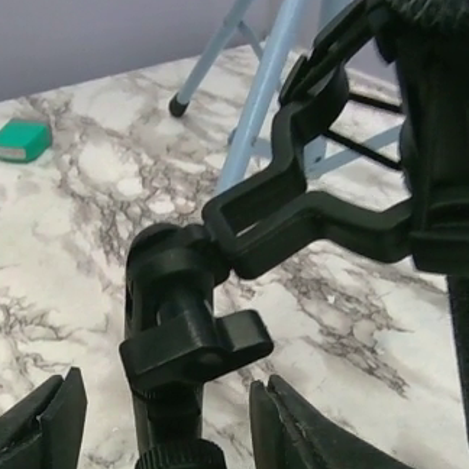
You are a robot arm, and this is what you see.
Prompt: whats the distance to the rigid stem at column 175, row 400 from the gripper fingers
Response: The rigid stem at column 175, row 400 is 0.018 m away.

